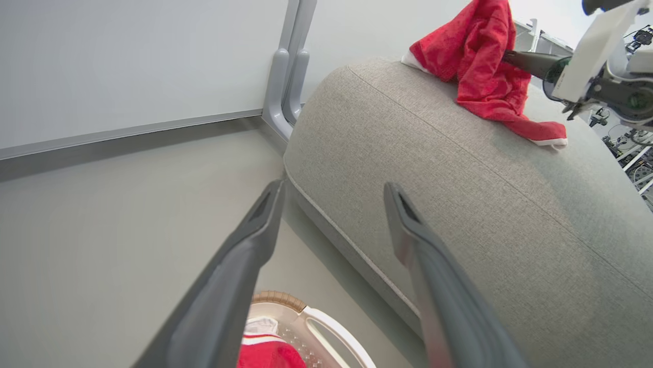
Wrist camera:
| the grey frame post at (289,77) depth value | 0.639 metres |
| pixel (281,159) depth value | 0.649 metres |
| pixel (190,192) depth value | 0.487 metres |
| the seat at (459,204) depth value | 0.277 metres |
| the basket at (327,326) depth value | 0.252 metres |
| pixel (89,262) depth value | 0.343 metres |
